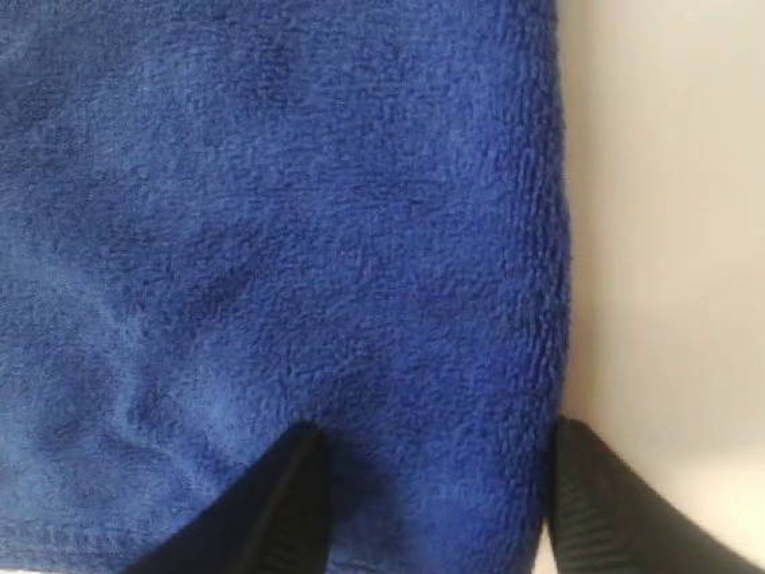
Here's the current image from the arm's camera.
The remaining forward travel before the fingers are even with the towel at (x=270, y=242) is 1.8 centimetres.
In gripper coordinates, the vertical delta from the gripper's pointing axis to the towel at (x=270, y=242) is 3.7 centimetres up.
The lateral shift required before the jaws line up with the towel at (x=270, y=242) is 3.1 centimetres to the left.
